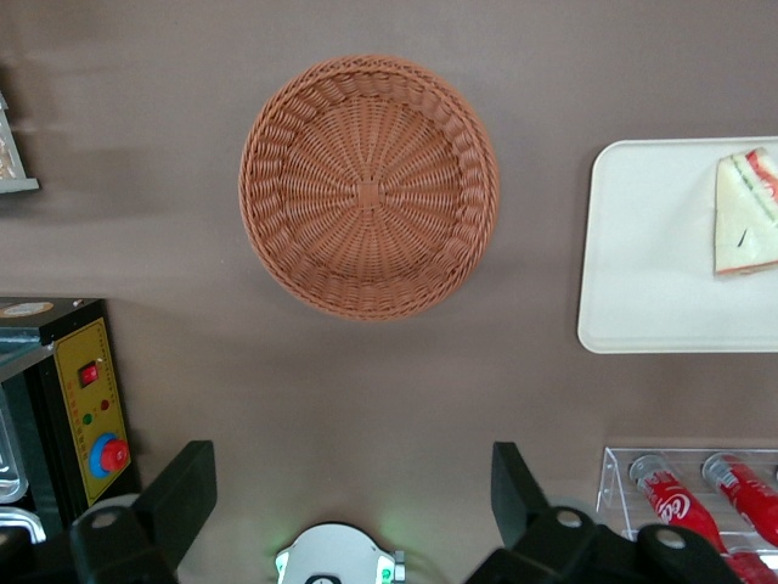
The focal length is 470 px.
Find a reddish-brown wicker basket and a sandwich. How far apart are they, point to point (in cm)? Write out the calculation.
Reddish-brown wicker basket: at (368, 185), depth: about 56.8 cm
Sandwich: at (748, 213), depth: about 51.6 cm
Difference in the image plane: about 42.2 cm
Depth difference = 56.8 - 51.6 = 5.2 cm
Straight-line distance = sqrt(difference in the image plane^2 + depth difference^2) = sqrt(42.2^2 + 5.2^2) = 42.5 cm
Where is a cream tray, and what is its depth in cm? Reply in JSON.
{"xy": [644, 268], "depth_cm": 58.9}
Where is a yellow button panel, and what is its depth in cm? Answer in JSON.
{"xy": [73, 402], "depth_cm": 57.1}
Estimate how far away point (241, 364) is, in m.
0.656
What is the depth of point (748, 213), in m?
0.516
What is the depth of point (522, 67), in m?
0.532
